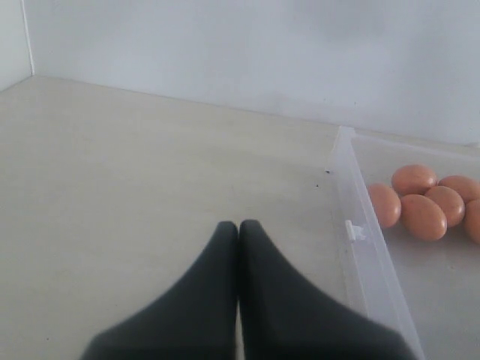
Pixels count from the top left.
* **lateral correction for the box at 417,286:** Right.
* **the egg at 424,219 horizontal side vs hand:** Right.
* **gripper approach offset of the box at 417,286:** 11 centimetres.
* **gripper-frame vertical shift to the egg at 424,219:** Down: 6 centimetres.
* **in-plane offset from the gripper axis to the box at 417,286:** Right: 12 centimetres; down: 9 centimetres.
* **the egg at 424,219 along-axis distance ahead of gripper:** 15 centimetres.
